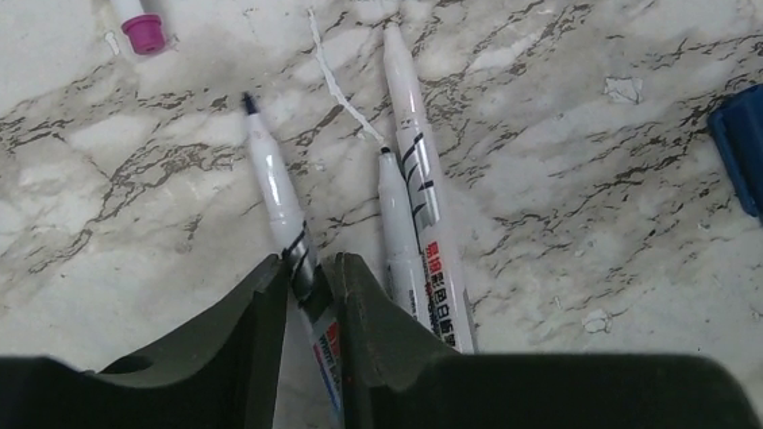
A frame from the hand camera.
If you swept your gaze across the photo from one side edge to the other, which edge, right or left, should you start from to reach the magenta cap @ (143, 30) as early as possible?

Left

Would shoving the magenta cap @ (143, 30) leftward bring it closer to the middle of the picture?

No

